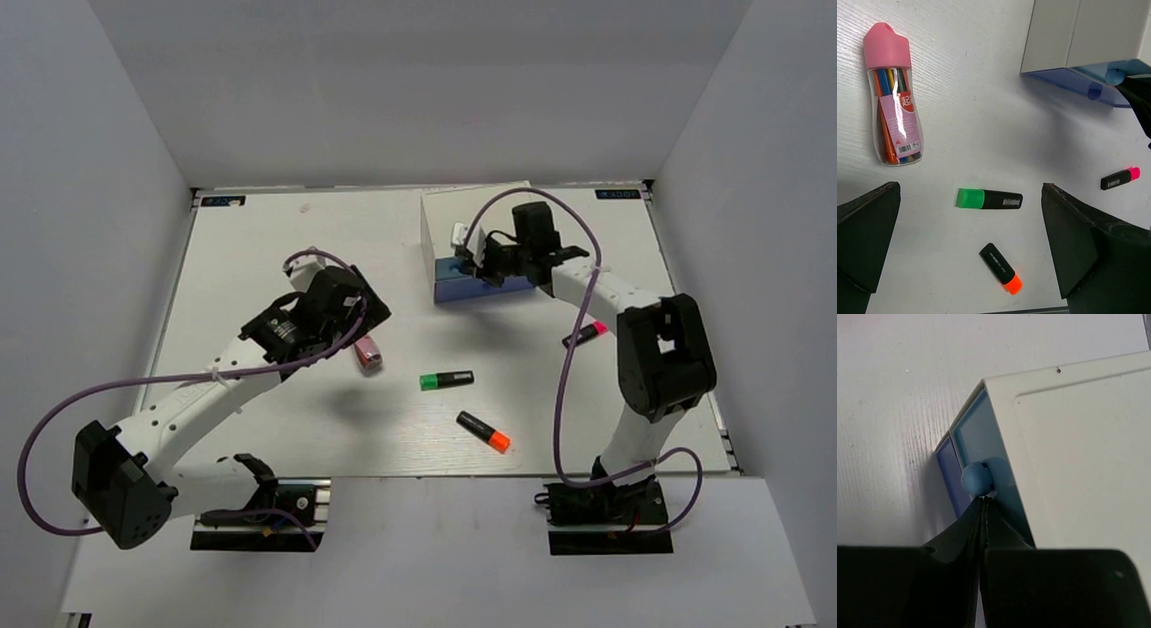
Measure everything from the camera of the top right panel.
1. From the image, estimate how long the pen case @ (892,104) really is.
approximately 5.2 inches
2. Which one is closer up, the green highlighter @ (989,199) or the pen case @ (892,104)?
the pen case
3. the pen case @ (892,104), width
approximately 1.5 inches
